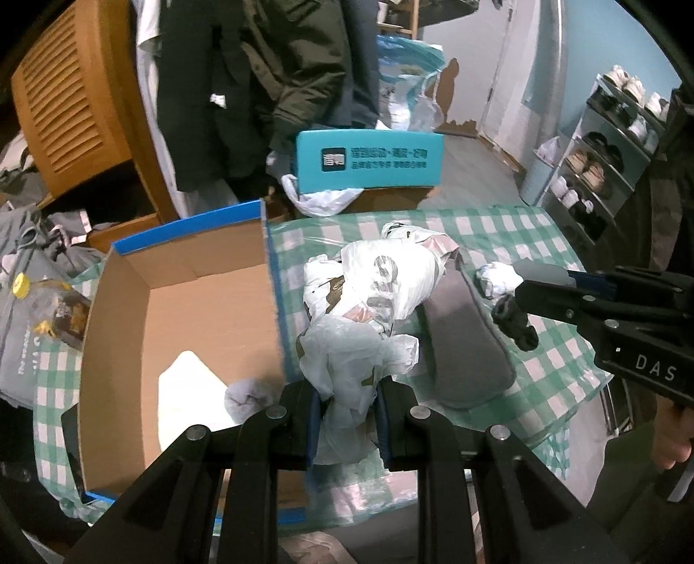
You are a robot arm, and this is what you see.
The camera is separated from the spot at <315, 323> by 10.2cm.
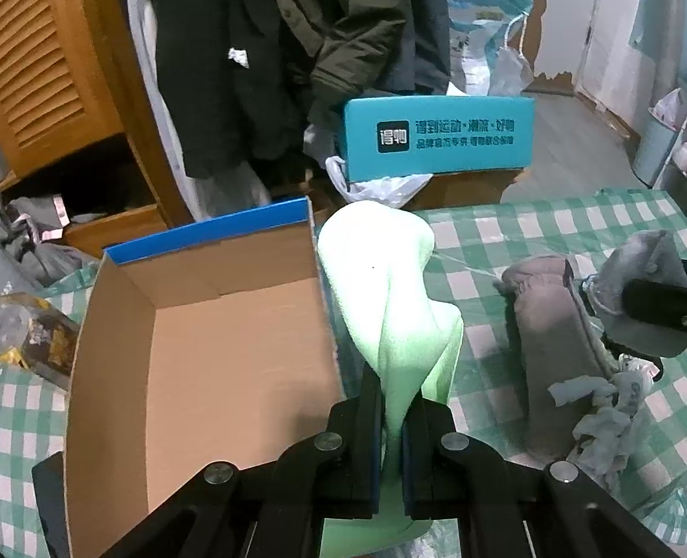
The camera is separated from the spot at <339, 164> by 56.5cm.
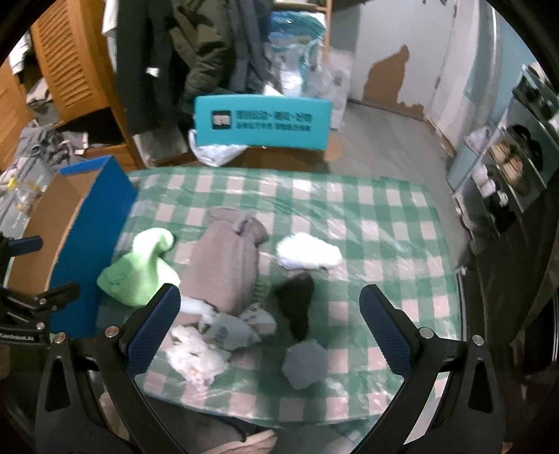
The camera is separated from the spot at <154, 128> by 56.5cm.
